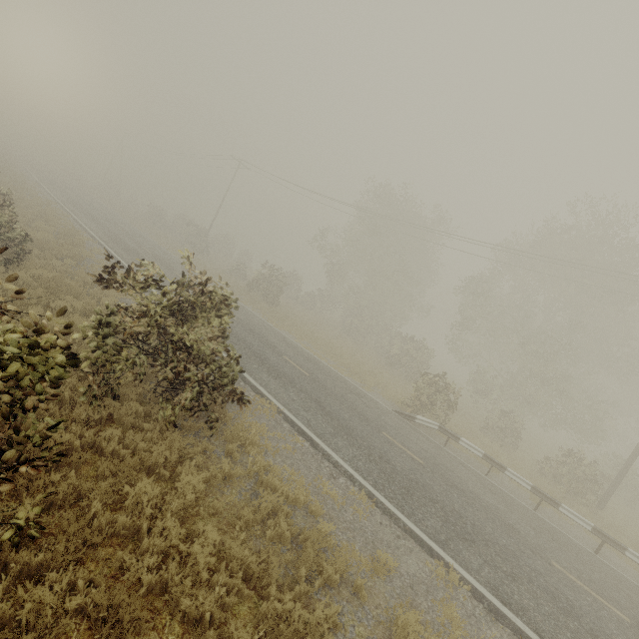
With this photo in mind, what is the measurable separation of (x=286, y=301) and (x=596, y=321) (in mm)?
27456

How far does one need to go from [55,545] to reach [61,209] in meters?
30.4

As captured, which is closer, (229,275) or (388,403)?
(388,403)

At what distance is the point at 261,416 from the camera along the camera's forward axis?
9695mm

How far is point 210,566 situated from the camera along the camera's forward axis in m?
4.54

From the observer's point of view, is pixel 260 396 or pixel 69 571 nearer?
pixel 69 571

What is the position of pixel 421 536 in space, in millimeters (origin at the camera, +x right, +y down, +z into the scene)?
(2442, 5183, 7625)

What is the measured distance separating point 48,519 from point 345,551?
5051 mm

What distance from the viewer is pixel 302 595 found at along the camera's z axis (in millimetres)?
5035

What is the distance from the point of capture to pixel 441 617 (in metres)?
5.92

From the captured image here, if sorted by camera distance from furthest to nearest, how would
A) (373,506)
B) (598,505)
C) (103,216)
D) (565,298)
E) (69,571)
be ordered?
1. (103,216)
2. (565,298)
3. (598,505)
4. (373,506)
5. (69,571)

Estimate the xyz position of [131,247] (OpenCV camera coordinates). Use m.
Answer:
(-13.70, -5.27, 23.25)

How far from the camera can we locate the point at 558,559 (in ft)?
30.7

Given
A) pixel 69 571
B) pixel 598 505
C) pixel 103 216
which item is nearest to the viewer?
pixel 69 571

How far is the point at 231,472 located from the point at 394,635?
153 inches

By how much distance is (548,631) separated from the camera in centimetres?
657

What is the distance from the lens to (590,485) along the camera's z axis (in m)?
15.9

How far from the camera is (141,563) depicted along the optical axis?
4.19 m

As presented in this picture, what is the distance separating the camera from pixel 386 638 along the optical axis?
507 cm

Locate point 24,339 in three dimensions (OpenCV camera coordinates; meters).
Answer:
(-2.86, 0.20, 3.10)

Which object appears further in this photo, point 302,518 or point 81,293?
point 81,293
